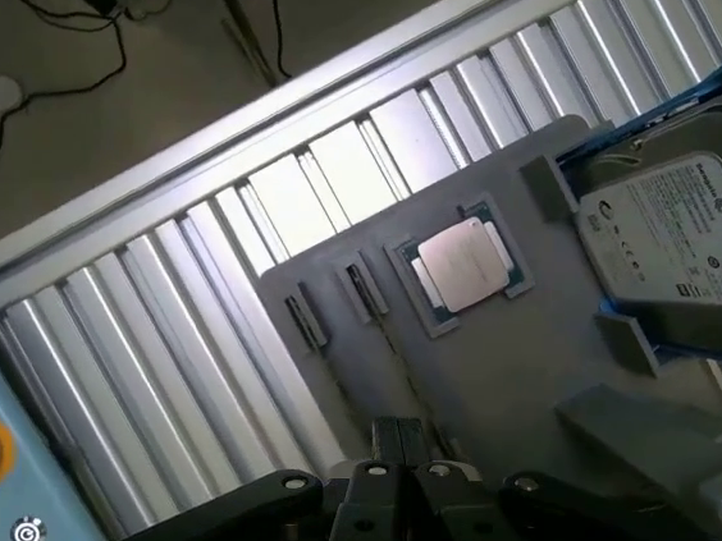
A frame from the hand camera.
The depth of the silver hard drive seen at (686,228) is 7.6 inches.
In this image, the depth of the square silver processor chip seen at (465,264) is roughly 10.6 inches.
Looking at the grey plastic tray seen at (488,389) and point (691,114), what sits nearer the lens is point (691,114).
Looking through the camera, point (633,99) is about 11.6 inches away.
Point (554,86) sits 11.5 inches from the camera.
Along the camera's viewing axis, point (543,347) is 11.1 inches out.
